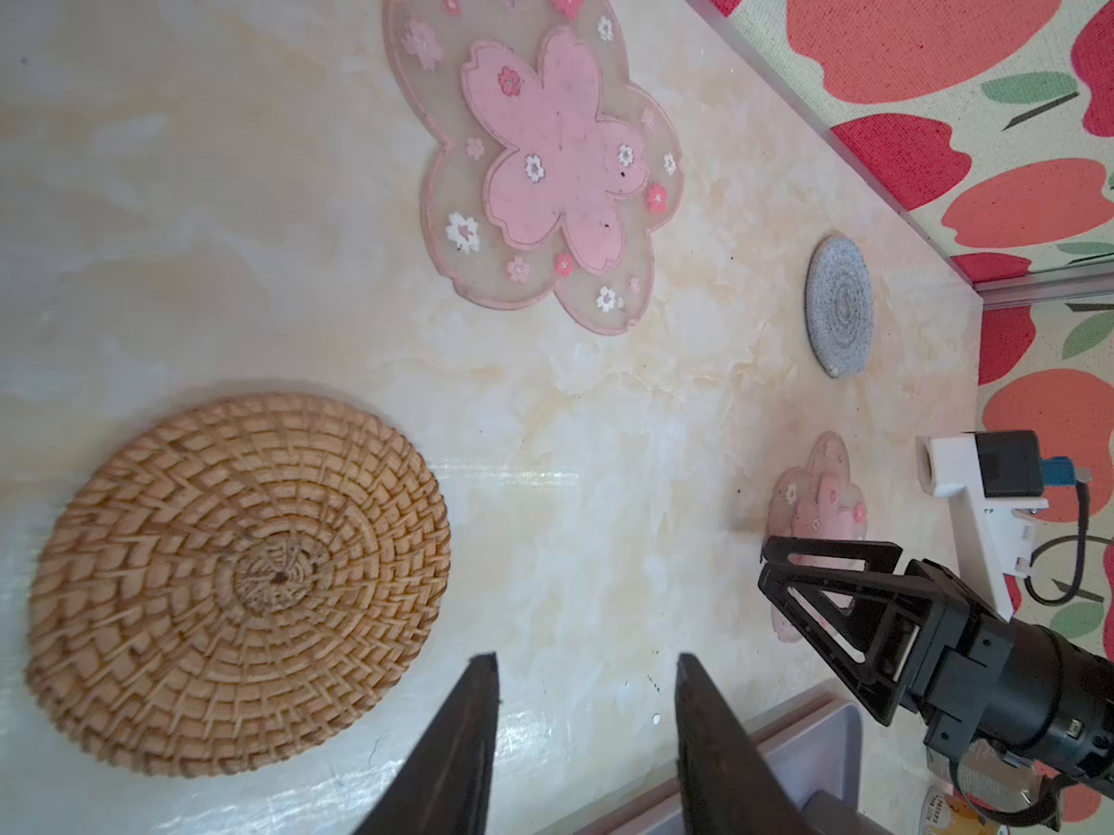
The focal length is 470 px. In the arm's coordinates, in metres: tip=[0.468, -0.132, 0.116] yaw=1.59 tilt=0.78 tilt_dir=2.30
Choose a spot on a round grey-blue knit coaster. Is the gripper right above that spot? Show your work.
Round grey-blue knit coaster: pixel (839, 293)
Going straight down, the gripper lands at: (419, 560)
Offset right in the image ≈ 0.324 m
Offset up in the image ≈ 0.136 m
Image right, in the arm's axes = (cos(yaw), sin(yaw)) = (cos(1.59), sin(1.59)) = (-0.019, 1.000)
Image up, in the arm's axes = (-sin(yaw), cos(yaw)) = (-1.000, -0.019)
Move = offset right × image right + offset up × image up = 0.324 × (-0.019, 1.000) + 0.136 × (-1.000, -0.019) = (-0.142, 0.321) m
Goal = tip + move = (0.468, -0.132) + (-0.142, 0.321) = (0.326, 0.189) m
Distance to move = √((-0.142)² + 0.321²) = 0.351 m
Lined up (within 0.02 m)? 0.351 ≥ 0.02, so no
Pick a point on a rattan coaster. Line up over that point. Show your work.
Rattan coaster: pixel (244, 563)
Going straight down, the gripper lands at: (419, 560)
Offset right in the image ≈ -0.052 m
Offset up in the image ≈ 0.008 m
Image right, in the arm's axes = (cos(yaw), sin(yaw)) = (cos(1.59), sin(1.59)) = (-0.019, 1.000)
Image up, in the arm's axes = (-sin(yaw), cos(yaw)) = (-1.000, -0.019)
Move = offset right × image right + offset up × image up = -0.052 × (-0.019, 1.000) + 0.008 × (-1.000, -0.019) = (-0.007, -0.052) m
Goal = tip + move = (0.468, -0.132) + (-0.007, -0.052) = (0.461, -0.184) m
Distance to move = √((-0.007)² + (-0.052)²) = 0.052 m
Already lined up (within 0.02 m)? 0.052 ≥ 0.02, so no
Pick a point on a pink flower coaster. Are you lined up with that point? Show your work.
Pink flower coaster: pixel (555, 178)
Going straight down, the gripper lands at: (419, 560)
Offset right in the image ≈ 0.060 m
Offset up in the image ≈ 0.148 m
Image right, in the arm's axes = (cos(yaw), sin(yaw)) = (cos(1.59), sin(1.59)) = (-0.019, 1.000)
Image up, in the arm's axes = (-sin(yaw), cos(yaw)) = (-1.000, -0.019)
Move = offset right × image right + offset up × image up = 0.060 × (-0.019, 1.000) + 0.148 × (-1.000, -0.019) = (-0.149, 0.057) m
Goal = tip + move = (0.468, -0.132) + (-0.149, 0.057) = (0.319, -0.075) m
Distance to move = √((-0.149)² + 0.057²) = 0.160 m
Lined up (within 0.02 m)? 0.160 ≥ 0.02, so no
